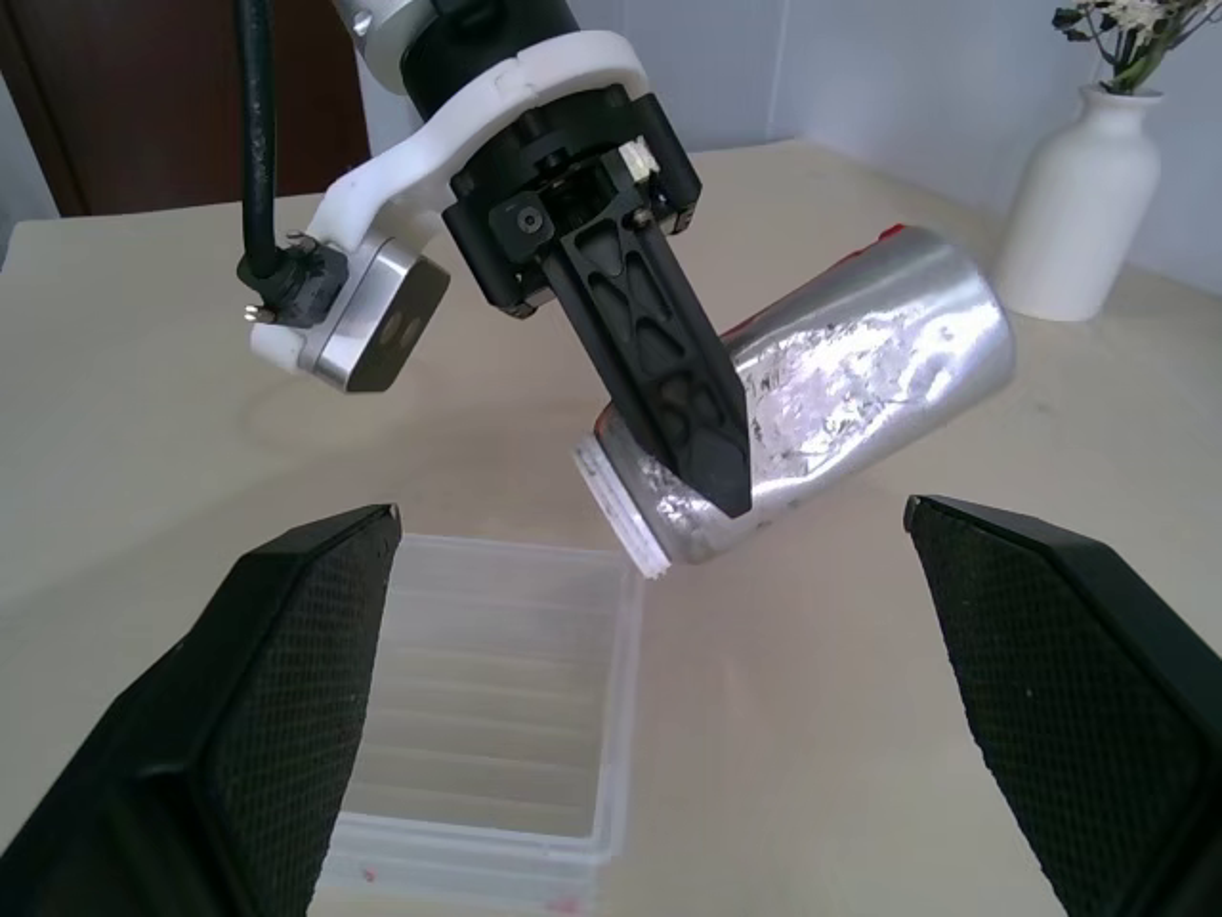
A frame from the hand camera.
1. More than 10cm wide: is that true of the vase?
No.
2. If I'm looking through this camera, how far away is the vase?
49cm.
